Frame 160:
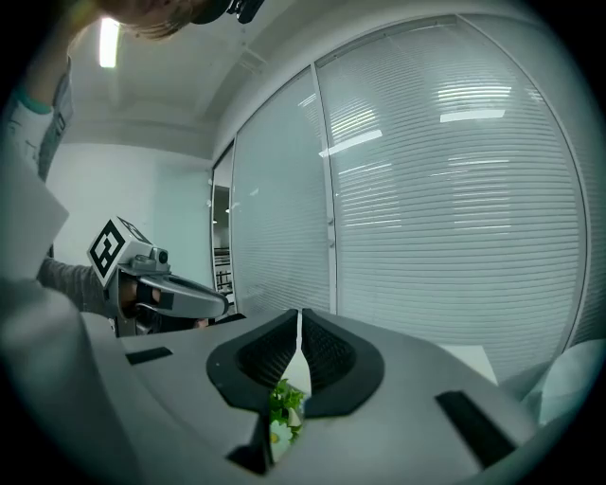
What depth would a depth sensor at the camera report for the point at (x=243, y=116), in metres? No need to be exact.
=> 1.3 metres.
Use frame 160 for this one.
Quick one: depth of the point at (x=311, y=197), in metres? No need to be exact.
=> 0.7 metres.
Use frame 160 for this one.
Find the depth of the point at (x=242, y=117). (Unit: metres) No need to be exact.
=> 1.3 metres.
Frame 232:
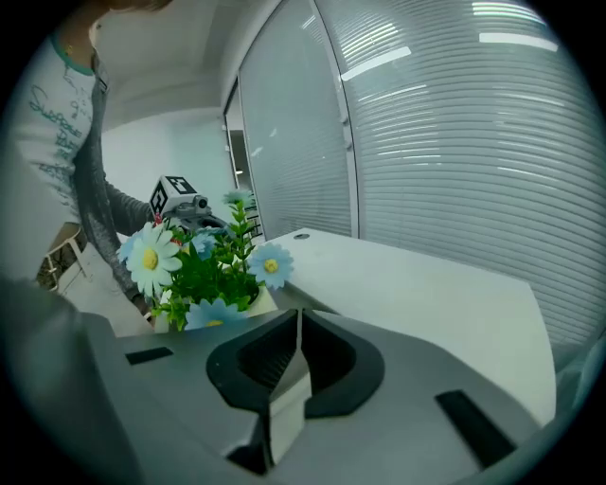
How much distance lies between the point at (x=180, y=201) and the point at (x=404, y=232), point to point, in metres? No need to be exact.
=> 0.6 metres.
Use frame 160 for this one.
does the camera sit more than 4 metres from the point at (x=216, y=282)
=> No.
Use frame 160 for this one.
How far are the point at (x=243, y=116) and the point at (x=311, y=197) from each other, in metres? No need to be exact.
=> 1.5 metres.
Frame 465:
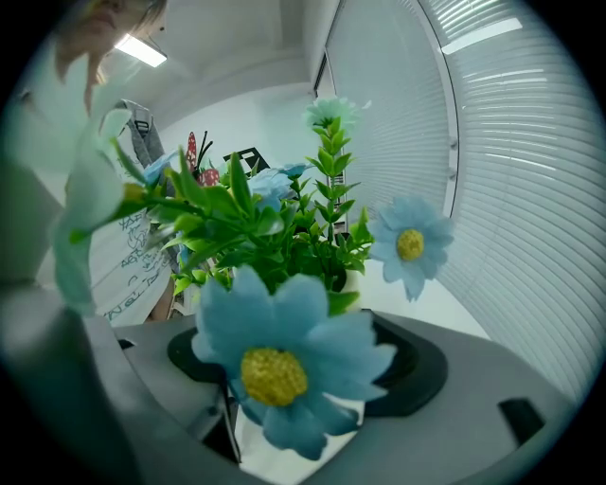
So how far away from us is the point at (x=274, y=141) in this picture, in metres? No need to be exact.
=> 1.9 metres.
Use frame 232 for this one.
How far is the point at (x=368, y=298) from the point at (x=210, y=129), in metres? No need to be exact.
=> 2.7 metres.
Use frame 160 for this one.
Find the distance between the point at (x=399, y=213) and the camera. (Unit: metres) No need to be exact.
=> 0.5 metres.
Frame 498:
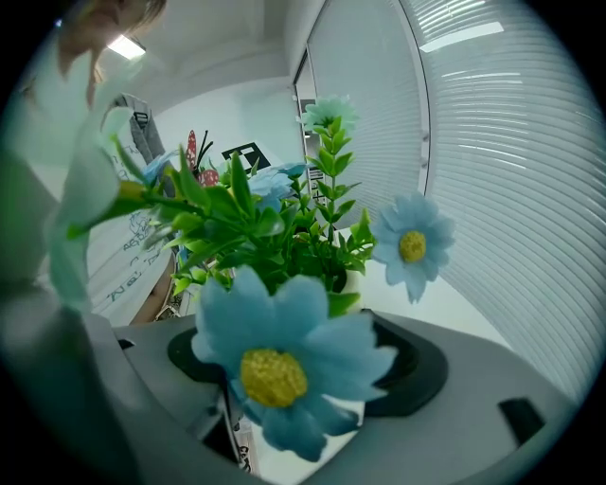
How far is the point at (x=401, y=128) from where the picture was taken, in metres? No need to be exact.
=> 0.4 metres.
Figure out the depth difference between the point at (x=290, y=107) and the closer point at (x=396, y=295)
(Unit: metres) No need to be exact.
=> 1.4 metres.
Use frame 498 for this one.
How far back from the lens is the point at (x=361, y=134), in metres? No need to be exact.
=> 0.7 metres.
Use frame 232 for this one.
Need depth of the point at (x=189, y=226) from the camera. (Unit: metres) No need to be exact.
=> 0.2 metres.
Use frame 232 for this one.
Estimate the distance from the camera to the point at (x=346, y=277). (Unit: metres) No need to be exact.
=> 0.3 metres.
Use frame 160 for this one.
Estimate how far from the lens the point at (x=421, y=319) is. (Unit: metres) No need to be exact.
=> 0.4 metres.
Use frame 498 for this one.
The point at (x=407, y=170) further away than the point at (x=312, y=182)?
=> No.
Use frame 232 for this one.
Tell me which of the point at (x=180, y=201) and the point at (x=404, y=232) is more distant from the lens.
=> The point at (x=404, y=232).
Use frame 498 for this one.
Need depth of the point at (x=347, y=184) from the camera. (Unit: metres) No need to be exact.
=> 1.0 metres.
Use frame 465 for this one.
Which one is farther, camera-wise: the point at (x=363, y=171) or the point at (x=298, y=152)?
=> The point at (x=298, y=152).
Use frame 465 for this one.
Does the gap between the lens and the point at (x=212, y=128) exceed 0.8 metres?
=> Yes.
